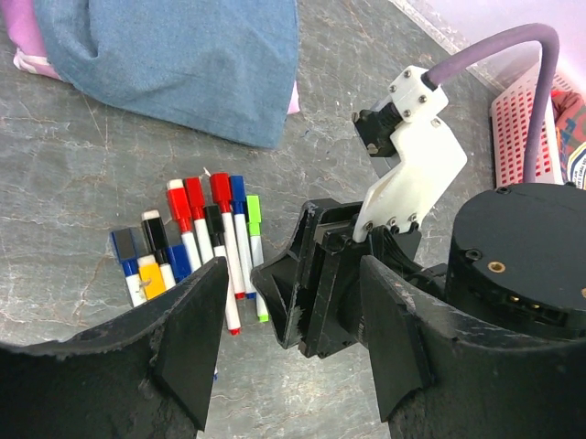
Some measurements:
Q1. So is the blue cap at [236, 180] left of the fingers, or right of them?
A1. Left.

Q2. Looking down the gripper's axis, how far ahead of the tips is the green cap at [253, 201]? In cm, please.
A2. 12.8 centimeters.

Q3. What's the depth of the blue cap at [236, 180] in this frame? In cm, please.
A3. 30.3 centimeters.

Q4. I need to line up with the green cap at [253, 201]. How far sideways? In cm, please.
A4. Left 3.6 centimeters.

